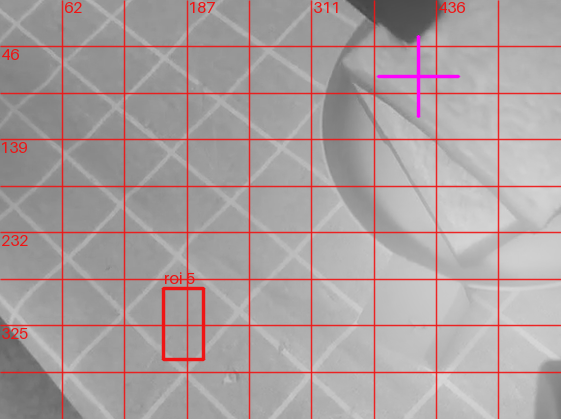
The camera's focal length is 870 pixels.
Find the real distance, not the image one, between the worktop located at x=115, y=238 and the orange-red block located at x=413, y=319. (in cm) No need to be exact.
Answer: Straight line: 18 cm.
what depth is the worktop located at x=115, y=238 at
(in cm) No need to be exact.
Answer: About 46 cm.
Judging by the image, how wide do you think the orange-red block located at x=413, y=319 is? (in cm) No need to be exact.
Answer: 4 cm or so.
